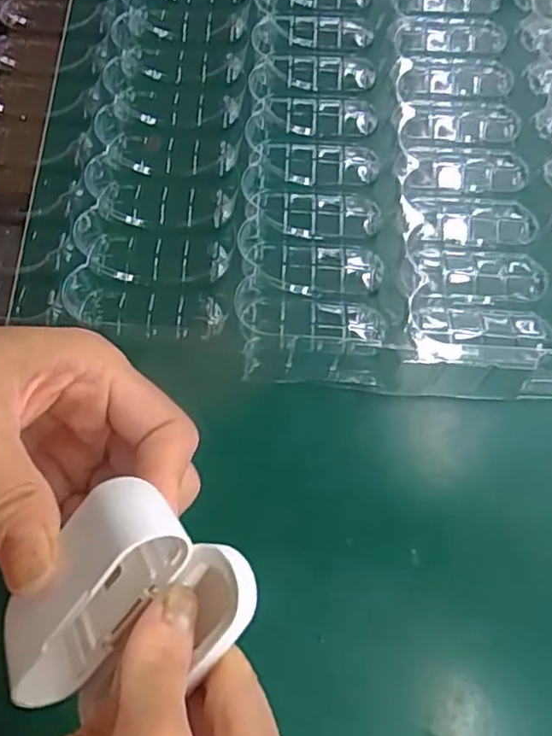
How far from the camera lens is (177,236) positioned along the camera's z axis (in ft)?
1.002

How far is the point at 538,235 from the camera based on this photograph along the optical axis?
0.320m

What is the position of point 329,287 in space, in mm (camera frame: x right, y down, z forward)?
(23, -42, 304)

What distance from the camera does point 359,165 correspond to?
0.325 metres

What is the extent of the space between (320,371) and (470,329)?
73 millimetres

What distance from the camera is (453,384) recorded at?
0.292 metres

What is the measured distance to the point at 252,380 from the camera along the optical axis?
0.950ft

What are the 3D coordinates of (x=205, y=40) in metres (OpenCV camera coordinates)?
(-0.042, -0.191, 0.340)

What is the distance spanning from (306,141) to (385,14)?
106 millimetres

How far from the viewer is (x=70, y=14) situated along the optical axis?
0.335 metres

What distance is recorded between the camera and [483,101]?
34.4 cm

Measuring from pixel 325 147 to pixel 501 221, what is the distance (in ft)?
0.314

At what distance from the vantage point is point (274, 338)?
0.290m

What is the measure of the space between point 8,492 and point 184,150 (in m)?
0.213

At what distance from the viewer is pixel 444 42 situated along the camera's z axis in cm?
35.8

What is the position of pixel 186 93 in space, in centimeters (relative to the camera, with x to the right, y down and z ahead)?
(-5.2, -15.7, 33.5)
